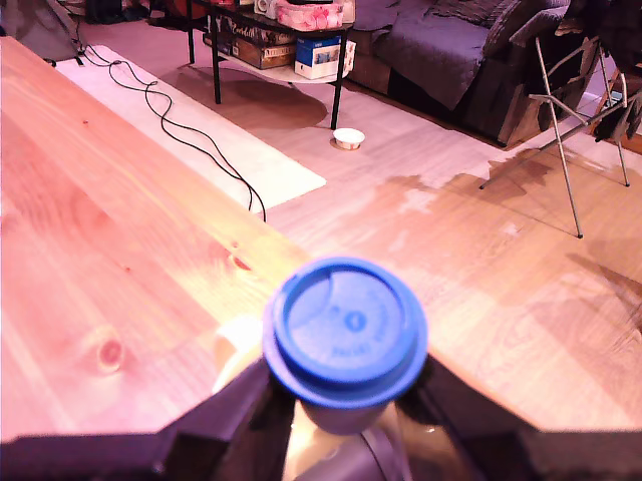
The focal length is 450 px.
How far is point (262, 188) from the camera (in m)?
1.675
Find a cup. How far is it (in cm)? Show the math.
Location: (346, 326)
Endpoints: (289, 280), (399, 395)
Span in pixels = sqrt((399 - 289)^2 + (395 - 280)^2) = 159 px
True span ≈ 3.4 cm
Distance from the camera = focal length * true span / span in pixels = 450 * 3.4 / 159 = 9.6 cm
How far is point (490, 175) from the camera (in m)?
1.972
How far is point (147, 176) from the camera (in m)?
0.380
